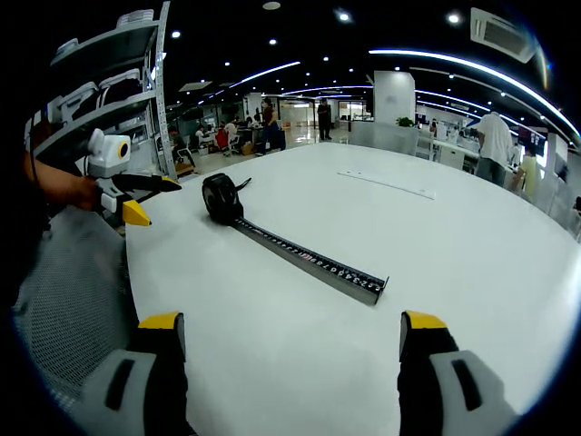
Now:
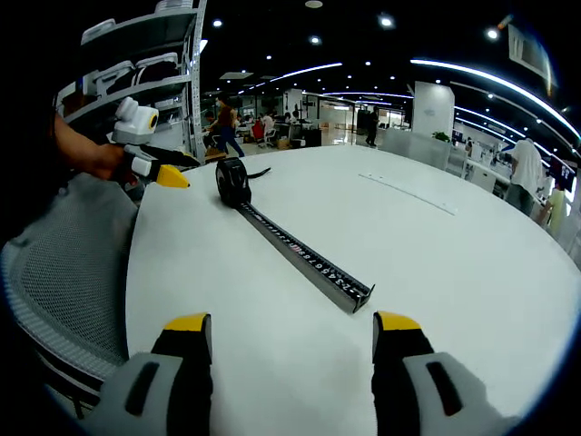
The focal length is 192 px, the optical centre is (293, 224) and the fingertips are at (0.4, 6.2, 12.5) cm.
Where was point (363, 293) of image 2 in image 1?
[380, 285]
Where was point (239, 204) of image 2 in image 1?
[233, 221]
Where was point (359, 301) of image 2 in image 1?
[380, 293]
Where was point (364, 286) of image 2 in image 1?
[379, 279]
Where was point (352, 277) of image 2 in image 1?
[366, 274]
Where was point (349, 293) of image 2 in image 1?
[369, 289]
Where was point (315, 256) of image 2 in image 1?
[327, 261]
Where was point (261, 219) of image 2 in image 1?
[262, 233]
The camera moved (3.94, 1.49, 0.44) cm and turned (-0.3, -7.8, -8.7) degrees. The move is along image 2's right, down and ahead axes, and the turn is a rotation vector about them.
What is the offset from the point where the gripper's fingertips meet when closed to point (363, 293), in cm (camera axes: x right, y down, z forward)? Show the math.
In image 1: (380, 285)
Lens distortion: too large to triangulate
Estimated depth: about 16.9 cm
Right of the camera: about 6.7 cm
Down from the camera: about 6.6 cm
Offset = (right, down, depth) - fingertips = (6.7, 6.6, 16.9) - (0.4, 6.2, 12.5) = (6.3, 0.4, 4.4) cm
Would the fingertips close on that exact spot? no
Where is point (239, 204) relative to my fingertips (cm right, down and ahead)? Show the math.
In image 1: (233, 221)
Lens distortion: small
Corrected for the turn = (233, 221) rotated by (0.3, 7.8, 8.7) degrees = (262, 213)
Disparity in x = 262 - 239 = 23 px
Pixels from centre = 262 - 293 = -31 px
Depth = (focal length * move right - pixels from centre * move ahead) / disparity = (192 * 3.94 - (-31) * 0.44) / 23 = (756.48 - (-13.64)) / 23 = 770.12 / 23 = 33.5 cm
Right of the camera: about -9.8 cm
Down from the camera: about -3.5 cm
Offset = (right, down, depth) - fingertips = (-9.8, -3.5, 33.5) - (0.4, 6.2, 12.5) = (-10.2, -9.7, 21.0) cm
Would the fingertips close on that exact spot? no
